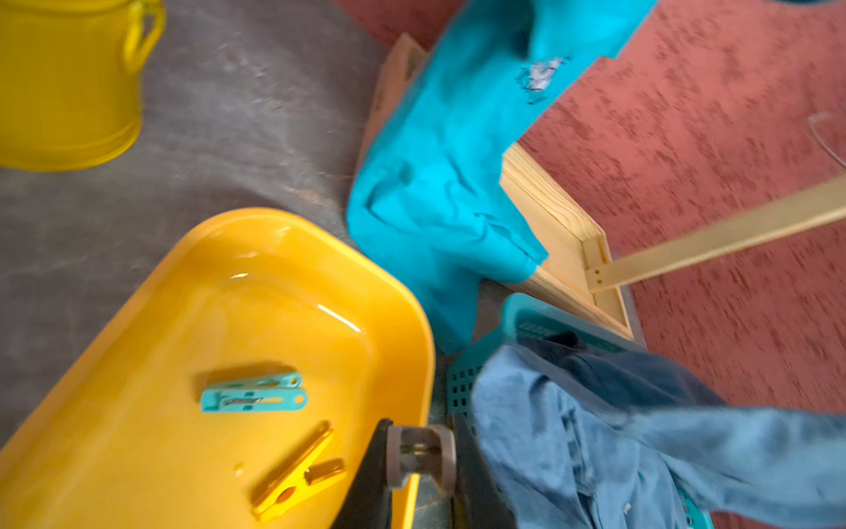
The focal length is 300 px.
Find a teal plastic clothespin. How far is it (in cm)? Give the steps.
Pixel: (253, 396)
Opposite edges: (250, 378), (256, 412)
Span in pixels = √((256 − 250)² + (412 − 378)²) = 35 px
Physical span ≈ 2.0 cm
Depth = focal length × physical span ÷ span in pixels = 300 × 2.0 ÷ 35 = 17.1 cm
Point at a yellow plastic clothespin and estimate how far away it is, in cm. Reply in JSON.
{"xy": [298, 477], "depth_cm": 18.0}
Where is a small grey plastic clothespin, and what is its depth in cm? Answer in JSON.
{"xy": [421, 453], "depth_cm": 7.5}
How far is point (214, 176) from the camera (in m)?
0.22
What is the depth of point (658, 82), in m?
0.47
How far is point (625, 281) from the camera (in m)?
0.58
